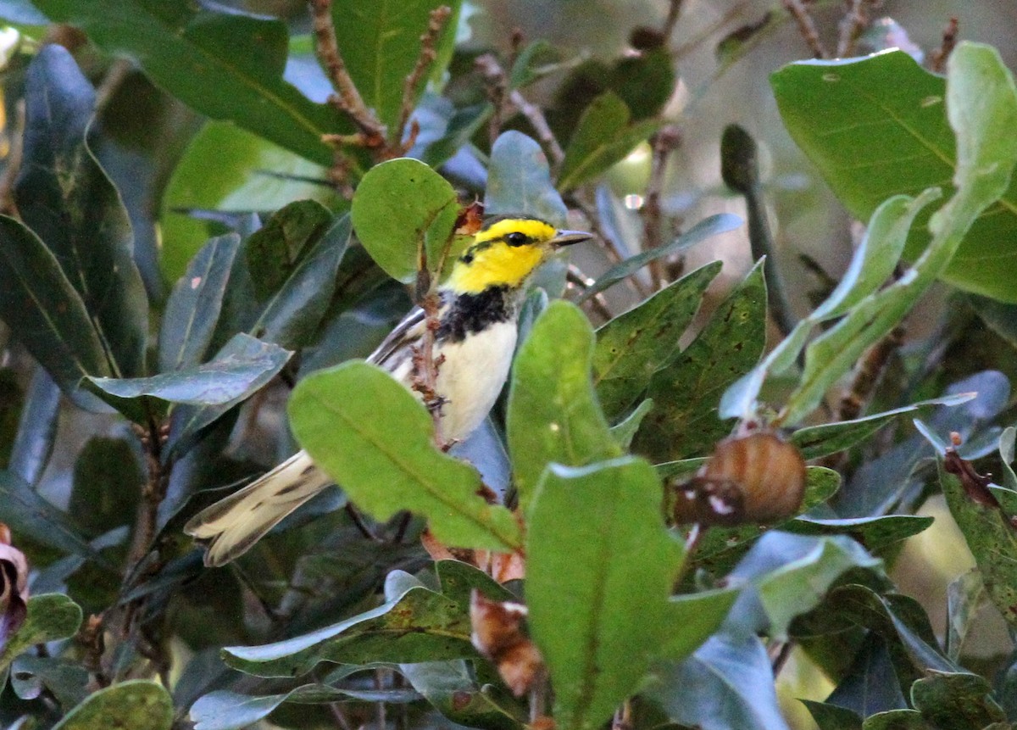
Estimate which is larger: the dark green leaf @ (81,208) or the bird @ (456,383). the bird
Tell me: the brown twig @ (652,198) or the dark green leaf @ (81,208), which is nearer the camera? the dark green leaf
Need depth of the bird @ (456,383) from the camera. Roughly is fine. 0.39 m
